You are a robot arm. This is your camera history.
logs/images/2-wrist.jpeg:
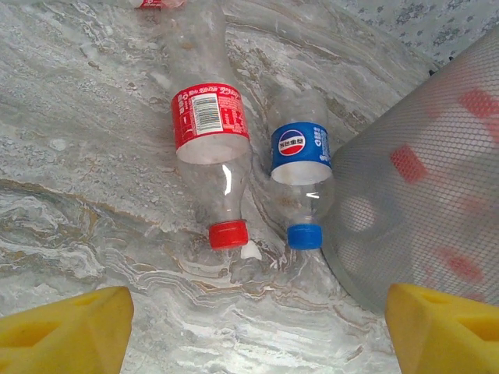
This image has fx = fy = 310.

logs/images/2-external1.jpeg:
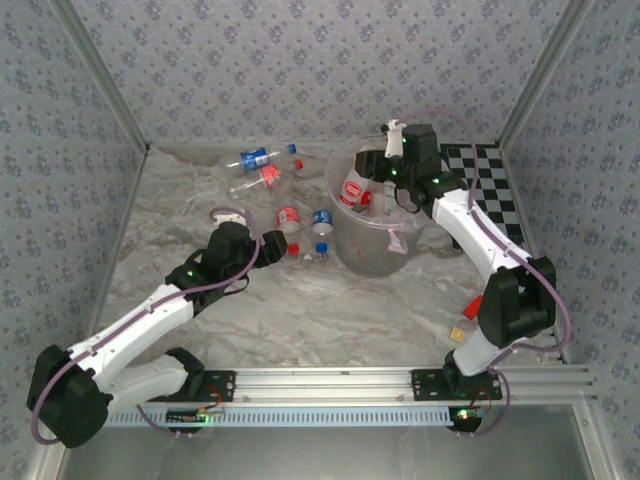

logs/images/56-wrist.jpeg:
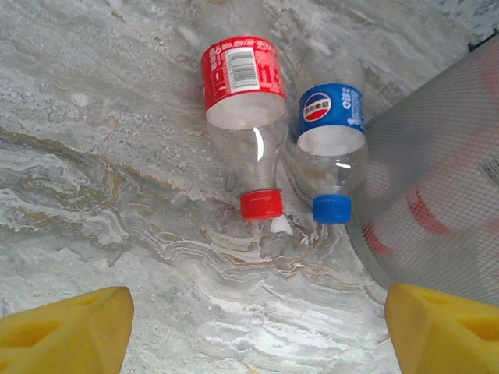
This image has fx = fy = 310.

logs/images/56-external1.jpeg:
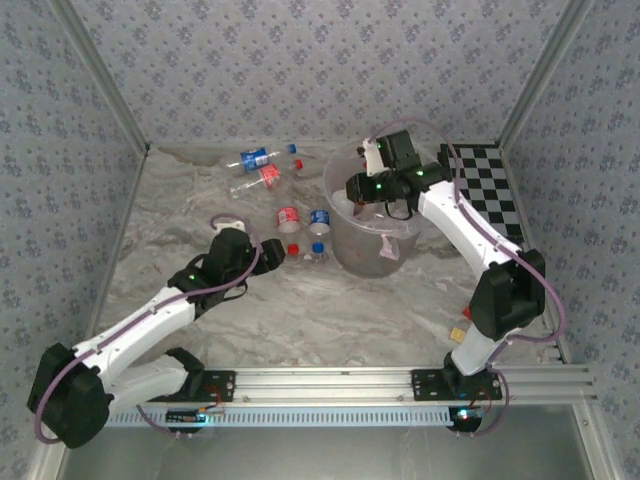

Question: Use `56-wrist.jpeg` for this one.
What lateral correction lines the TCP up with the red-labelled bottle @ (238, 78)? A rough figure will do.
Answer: left 13 mm

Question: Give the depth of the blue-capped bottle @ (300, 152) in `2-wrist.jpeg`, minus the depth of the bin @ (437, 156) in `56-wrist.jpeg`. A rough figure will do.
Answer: 59 mm

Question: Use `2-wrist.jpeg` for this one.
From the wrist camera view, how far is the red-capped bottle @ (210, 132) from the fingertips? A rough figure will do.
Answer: 161 mm

